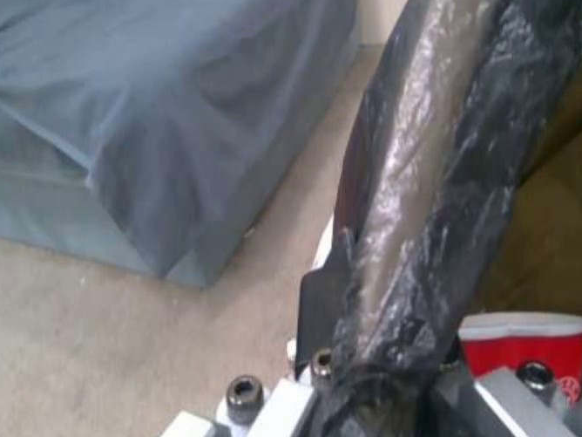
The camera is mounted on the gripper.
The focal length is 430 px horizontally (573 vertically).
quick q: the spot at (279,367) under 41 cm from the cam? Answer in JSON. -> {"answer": false}
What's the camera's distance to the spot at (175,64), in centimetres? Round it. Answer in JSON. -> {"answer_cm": 56}
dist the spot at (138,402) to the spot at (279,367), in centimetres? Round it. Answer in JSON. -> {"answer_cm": 20}
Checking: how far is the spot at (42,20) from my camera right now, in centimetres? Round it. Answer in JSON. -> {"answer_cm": 82}
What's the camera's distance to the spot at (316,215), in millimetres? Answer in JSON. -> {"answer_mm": 797}
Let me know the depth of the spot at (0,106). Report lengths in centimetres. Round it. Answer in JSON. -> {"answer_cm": 63}
